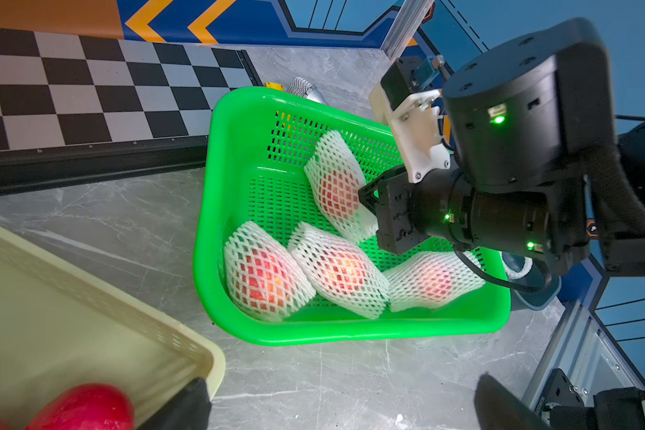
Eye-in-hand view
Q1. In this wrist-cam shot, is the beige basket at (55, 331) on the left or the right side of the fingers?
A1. left

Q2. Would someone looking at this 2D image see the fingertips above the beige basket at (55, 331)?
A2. no

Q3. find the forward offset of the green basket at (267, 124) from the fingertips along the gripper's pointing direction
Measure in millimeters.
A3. 296

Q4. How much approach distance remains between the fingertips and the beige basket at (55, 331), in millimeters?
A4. 107

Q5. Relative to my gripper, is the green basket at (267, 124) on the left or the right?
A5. left

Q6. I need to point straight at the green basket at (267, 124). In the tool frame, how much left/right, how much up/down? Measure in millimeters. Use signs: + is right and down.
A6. -94, -51

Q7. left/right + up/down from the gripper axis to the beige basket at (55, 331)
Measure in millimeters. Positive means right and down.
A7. -240, 80

